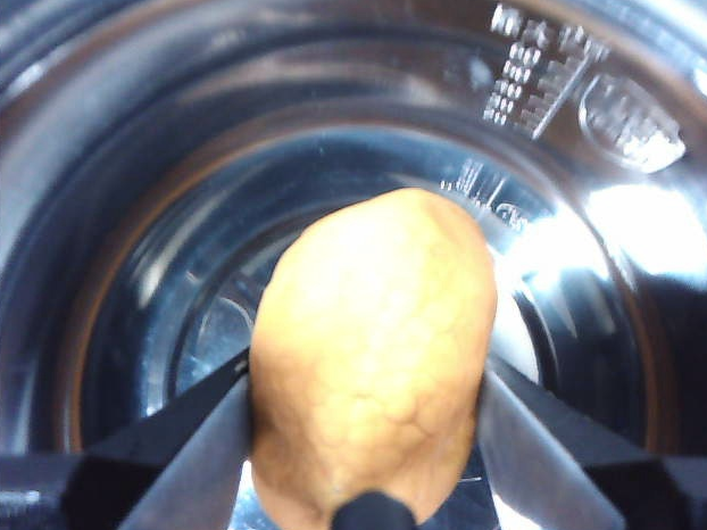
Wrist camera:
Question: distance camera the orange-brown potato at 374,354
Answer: 9.4 centimeters

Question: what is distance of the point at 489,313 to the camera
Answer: 11.0 centimeters

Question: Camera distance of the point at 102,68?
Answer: 12.2 centimeters

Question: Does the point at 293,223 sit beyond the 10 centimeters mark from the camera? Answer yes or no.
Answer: yes

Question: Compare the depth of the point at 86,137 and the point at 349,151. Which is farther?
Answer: the point at 349,151

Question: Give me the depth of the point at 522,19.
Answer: 10.9 centimeters

